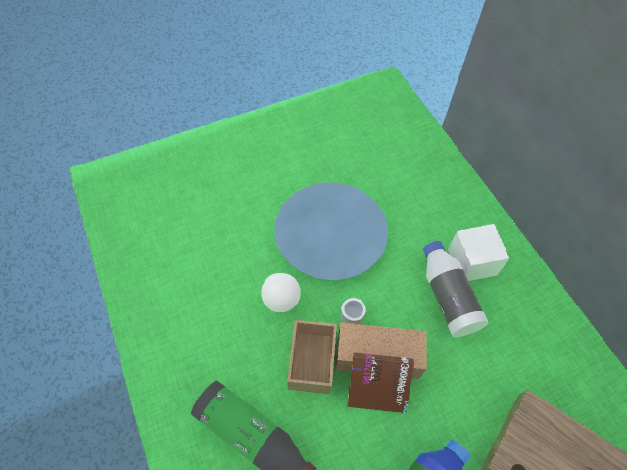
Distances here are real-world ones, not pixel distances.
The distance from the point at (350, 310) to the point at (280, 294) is 11.2 cm.
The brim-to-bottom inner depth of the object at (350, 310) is 2.4 cm.
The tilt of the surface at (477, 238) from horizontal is 0 deg.
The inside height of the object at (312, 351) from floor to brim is 4.1 cm.
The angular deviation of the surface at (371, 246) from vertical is 75 deg.
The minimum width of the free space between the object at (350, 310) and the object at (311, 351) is 2.1 cm.
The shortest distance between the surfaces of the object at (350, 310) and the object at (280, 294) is 6.2 cm.
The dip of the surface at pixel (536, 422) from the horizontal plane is 0 deg.
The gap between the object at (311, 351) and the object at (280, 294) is 2.4 cm.
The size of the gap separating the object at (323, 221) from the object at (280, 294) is 2.3 cm.
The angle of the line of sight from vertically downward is 30 deg.
